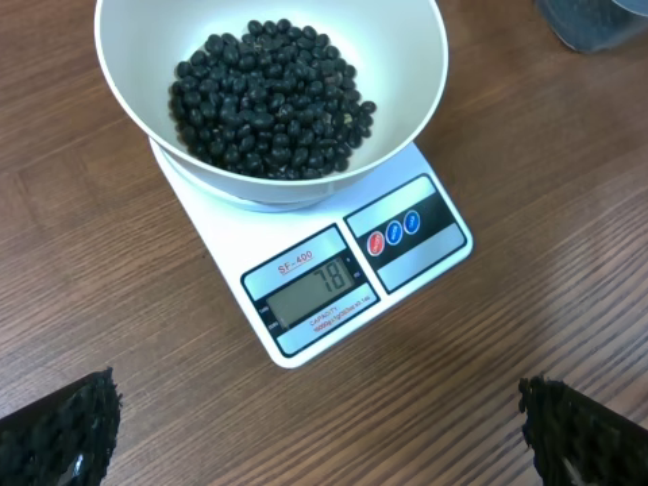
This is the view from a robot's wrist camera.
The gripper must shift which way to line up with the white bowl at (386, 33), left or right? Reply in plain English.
To reach the white bowl at (386, 33), the hand has to go right.
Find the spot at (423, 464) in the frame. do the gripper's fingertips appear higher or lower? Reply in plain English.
In the frame, the gripper's fingertips appear higher than the spot at (423, 464).
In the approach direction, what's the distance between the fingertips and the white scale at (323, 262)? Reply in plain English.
The remaining forward travel before the fingers are even with the white scale at (323, 262) is 163mm.
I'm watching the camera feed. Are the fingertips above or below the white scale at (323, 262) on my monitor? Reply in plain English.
In the shot, the fingertips are below the white scale at (323, 262).
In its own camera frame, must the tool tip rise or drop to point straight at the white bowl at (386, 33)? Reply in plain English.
In the camera picture, the jaws need to travel toward the white bowl at (386, 33) by going up.
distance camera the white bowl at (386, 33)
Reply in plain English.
The camera sees the white bowl at (386, 33) at a depth of 261mm.
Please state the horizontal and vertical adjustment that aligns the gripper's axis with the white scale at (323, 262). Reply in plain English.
In the gripper's frame, pointing the fingers straight at the white scale at (323, 262) calls for a shift of 5mm left and 54mm down.
